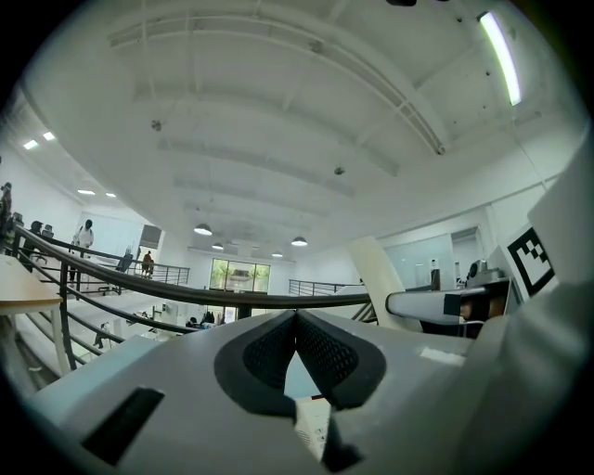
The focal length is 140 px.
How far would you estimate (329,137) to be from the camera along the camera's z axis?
2392 mm

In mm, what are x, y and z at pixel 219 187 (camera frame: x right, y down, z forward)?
(-2564, -1647, 4100)

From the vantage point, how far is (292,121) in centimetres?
213.6

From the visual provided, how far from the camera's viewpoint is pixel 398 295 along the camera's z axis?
0.127 m

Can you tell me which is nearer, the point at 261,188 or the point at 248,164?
the point at 248,164

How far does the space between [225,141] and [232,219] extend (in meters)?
3.468

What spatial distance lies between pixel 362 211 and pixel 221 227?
605.2 centimetres

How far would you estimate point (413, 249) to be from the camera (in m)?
4.046

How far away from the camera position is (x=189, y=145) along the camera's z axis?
2.548 metres

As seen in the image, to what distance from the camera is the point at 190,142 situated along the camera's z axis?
2474 millimetres

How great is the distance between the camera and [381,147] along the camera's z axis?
2.466 metres

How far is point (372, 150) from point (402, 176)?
4.367ft

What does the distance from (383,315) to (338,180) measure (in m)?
4.139

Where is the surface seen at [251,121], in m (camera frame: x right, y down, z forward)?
(-0.899, -2.279, 2.212)

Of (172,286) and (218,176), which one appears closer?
(172,286)

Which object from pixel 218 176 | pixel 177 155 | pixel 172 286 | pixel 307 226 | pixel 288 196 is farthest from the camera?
pixel 307 226

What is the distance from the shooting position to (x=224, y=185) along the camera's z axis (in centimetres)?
401.0

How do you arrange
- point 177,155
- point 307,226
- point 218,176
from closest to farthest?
point 177,155, point 218,176, point 307,226

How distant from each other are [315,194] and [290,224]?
2025 mm

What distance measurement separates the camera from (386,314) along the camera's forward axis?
0.464ft

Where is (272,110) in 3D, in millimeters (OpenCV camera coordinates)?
(-452, -2260, 1960)

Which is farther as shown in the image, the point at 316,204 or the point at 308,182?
the point at 316,204

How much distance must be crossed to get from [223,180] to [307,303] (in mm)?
4396
